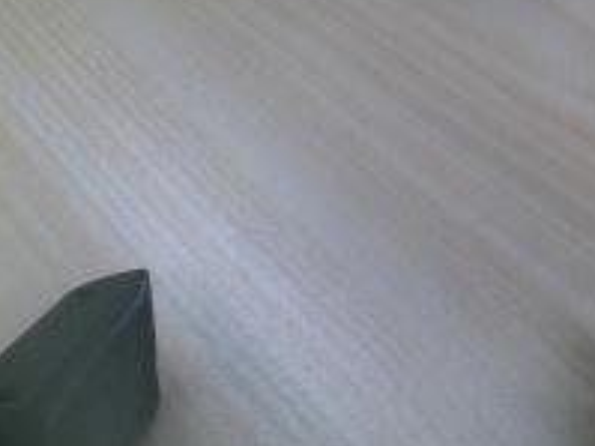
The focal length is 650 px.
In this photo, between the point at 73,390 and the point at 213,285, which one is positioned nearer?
the point at 73,390

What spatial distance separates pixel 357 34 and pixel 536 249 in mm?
63

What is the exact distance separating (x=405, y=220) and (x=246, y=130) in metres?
0.037

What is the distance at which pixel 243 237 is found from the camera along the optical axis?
0.121 meters

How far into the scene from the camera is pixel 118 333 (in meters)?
0.079

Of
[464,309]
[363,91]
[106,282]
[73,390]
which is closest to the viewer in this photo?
[73,390]

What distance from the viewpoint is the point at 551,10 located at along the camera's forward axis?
15.0 cm

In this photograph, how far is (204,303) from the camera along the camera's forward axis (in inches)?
4.49

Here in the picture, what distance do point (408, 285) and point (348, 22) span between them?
0.218 feet

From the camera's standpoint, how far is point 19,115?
0.453 feet

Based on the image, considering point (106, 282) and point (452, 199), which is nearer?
point (106, 282)

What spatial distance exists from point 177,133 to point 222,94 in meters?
0.013

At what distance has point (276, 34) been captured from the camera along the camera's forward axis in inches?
5.82

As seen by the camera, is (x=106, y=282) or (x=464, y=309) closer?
(x=106, y=282)

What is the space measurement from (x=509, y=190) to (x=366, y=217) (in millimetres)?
29

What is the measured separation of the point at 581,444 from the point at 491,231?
4.0cm

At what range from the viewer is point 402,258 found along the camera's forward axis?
4.60 inches

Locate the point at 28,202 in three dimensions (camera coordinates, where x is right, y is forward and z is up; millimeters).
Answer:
(-51, 126, 4)

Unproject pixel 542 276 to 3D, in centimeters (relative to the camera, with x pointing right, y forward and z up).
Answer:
(4.4, 11.4, -1.0)

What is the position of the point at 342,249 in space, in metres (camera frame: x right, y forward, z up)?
(0.008, 0.118, -0.005)

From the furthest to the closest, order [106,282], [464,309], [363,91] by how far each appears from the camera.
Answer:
[363,91] > [464,309] > [106,282]

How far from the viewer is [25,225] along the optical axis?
124 mm

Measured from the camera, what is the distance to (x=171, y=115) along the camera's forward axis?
137 mm
